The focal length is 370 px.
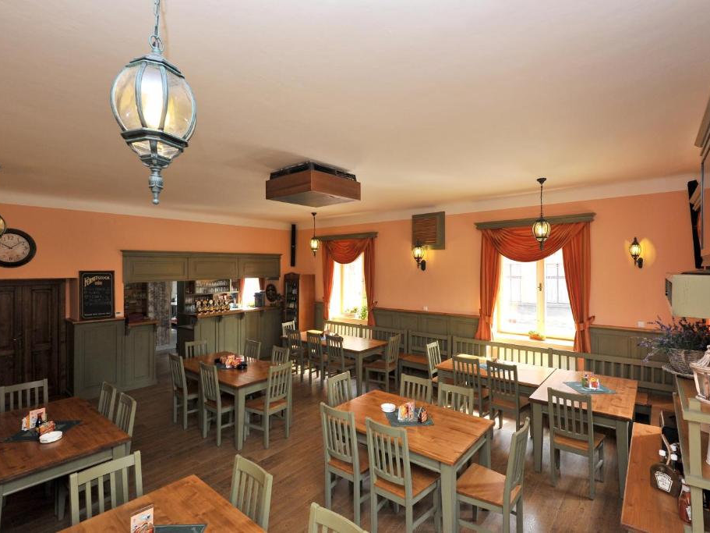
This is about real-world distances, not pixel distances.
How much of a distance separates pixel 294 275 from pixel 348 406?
5.31m

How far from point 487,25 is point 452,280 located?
4910 millimetres

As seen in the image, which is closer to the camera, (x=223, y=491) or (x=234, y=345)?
(x=223, y=491)

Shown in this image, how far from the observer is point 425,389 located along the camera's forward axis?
393 cm

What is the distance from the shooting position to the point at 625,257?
461 cm

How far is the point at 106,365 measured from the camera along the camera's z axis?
19.7ft

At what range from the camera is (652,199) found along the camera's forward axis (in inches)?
174

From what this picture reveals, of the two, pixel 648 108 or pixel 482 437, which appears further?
pixel 482 437

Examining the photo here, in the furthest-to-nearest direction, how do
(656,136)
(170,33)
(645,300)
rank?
(645,300) → (656,136) → (170,33)

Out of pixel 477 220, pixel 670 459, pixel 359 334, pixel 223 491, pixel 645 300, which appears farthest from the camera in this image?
pixel 359 334

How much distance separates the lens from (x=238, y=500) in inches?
105

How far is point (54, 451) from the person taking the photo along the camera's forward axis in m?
2.70

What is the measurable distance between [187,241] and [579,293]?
6.62 metres

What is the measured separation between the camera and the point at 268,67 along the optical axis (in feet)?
6.33

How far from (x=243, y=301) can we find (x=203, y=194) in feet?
12.9

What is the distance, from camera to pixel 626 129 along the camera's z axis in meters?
2.75

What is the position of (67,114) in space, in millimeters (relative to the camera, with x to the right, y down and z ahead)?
(-1929, -1022, 2575)

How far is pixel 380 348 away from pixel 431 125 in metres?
4.13

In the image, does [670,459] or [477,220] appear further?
[477,220]

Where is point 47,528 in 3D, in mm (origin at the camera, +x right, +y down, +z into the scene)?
(-2422, 2069, 3032)

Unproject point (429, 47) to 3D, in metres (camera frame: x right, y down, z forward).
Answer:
(0.35, -1.02, 1.72)

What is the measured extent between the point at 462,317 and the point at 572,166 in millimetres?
2897

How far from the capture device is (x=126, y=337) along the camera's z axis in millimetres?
6233
